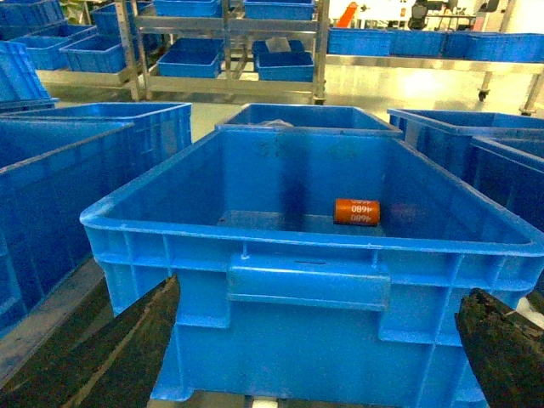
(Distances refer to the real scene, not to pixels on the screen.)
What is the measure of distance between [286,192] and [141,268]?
426mm

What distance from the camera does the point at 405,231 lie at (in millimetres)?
488

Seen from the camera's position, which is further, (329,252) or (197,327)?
(197,327)

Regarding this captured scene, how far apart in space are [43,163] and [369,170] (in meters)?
0.49

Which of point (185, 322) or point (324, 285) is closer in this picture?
point (324, 285)

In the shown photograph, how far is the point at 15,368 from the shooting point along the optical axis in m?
0.29

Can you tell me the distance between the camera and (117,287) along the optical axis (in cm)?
25.2

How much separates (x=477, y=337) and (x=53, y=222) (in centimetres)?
46.1

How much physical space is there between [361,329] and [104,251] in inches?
7.49

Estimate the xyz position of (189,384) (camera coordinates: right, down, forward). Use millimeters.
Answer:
(-73, 142, 279)

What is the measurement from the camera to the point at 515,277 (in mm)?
222

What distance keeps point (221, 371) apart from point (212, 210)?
331 millimetres

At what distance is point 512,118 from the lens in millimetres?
961

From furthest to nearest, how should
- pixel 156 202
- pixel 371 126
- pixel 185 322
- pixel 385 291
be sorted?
1. pixel 371 126
2. pixel 156 202
3. pixel 185 322
4. pixel 385 291

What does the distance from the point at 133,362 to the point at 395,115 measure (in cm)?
102.6

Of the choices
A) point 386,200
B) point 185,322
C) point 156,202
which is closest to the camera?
point 185,322

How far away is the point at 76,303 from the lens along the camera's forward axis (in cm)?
36.9

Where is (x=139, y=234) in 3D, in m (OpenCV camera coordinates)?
(-0.091, 0.015, 0.225)

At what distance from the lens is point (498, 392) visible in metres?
0.08

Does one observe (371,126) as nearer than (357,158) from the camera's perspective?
No

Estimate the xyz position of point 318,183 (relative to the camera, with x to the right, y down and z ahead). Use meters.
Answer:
(0.074, -0.053, 0.632)

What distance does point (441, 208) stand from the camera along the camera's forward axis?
37.1 cm

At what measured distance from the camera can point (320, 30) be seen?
7.149ft
